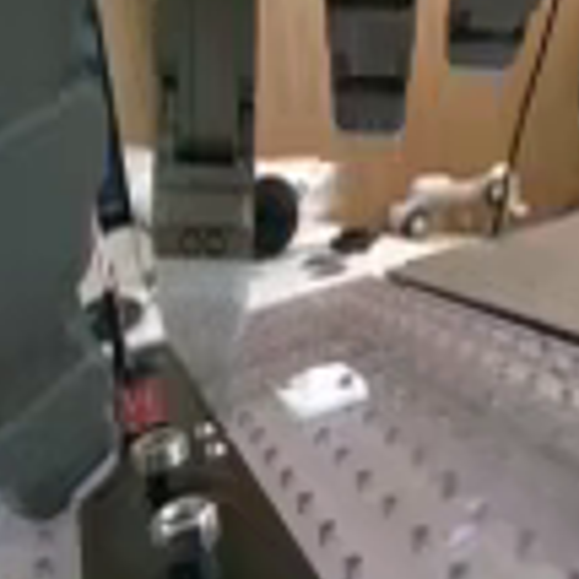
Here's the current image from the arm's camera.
From where the camera sits, does point (x=478, y=332) lie nearer than point (x=560, y=267)? Write 1 for yes and 0 for no.
1
I'm trying to tell which is farther from the camera, point (x=484, y=170) or point (x=181, y=462).
point (x=484, y=170)
How far is it from point (x=462, y=451) over to point (x=538, y=40) (inches)?
126.1
Please identify which of point (x=267, y=137) and point (x=538, y=40) is nearest the camera.
point (x=267, y=137)
Between point (x=560, y=267) and point (x=478, y=332), how far is it (inches)?
5.0
Point (x=462, y=451) — depth (inches)?
11.5
